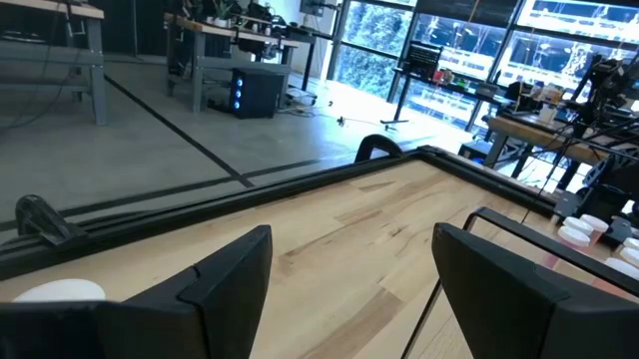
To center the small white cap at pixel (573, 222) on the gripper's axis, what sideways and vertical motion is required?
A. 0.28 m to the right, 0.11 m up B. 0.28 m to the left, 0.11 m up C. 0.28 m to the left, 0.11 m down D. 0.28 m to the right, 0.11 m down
D.
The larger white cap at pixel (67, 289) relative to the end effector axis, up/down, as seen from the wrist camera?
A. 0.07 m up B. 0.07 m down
B.
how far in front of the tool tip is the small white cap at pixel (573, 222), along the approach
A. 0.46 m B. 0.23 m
B.
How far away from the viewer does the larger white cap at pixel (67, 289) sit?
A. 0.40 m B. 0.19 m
B.
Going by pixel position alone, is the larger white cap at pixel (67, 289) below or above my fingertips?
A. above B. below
B.
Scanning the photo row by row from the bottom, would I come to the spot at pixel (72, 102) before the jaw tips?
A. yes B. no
B.
